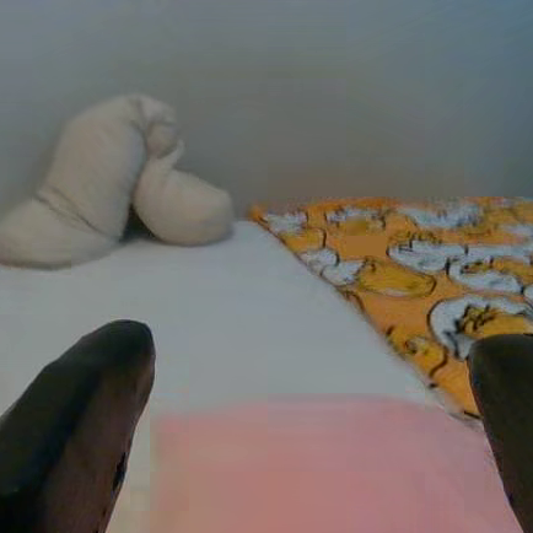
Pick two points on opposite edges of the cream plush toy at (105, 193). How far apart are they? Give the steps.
Real span ~ 27.5 cm
Opposite edges: (92, 107), (114, 247)
Apparent span = sqrt((114 - 92)**2 + (247 - 107)**2) = 142 px
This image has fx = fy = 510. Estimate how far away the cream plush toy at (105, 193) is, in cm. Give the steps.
Distance from the camera = focal length * real span / apparent span = 510 * 27.5 / 142 = 98.8 cm
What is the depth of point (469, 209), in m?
1.280
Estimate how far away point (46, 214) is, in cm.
95.4
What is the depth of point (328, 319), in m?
0.738
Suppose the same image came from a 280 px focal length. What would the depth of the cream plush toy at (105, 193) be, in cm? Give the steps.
Distance from the camera = focal length * real span / apparent span = 280 * 27.5 / 142 = 54.2 cm
